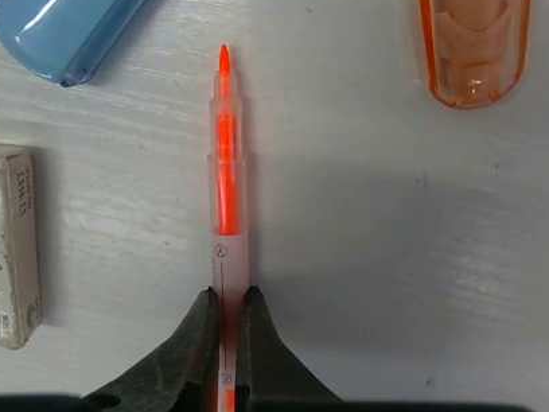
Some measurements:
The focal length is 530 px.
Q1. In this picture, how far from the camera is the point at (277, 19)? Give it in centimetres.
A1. 12.4 cm.

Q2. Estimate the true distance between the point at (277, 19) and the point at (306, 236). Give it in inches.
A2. 2.1 in.

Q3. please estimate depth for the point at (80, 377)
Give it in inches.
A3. 6.3 in.

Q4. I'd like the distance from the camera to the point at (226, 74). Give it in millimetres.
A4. 126 mm.

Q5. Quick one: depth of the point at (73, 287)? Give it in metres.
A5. 0.150 m.

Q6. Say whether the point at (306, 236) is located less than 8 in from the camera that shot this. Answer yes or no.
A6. Yes.

